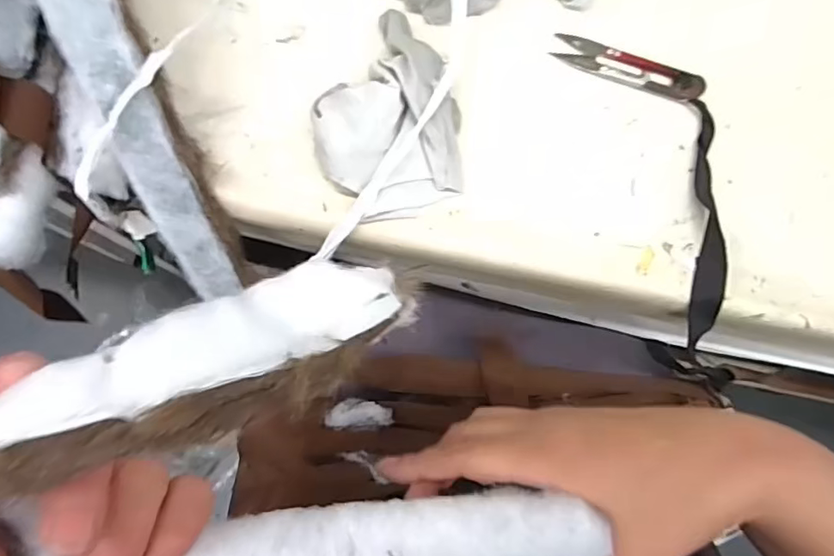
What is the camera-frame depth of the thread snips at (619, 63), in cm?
33.6
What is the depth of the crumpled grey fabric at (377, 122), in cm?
31.1
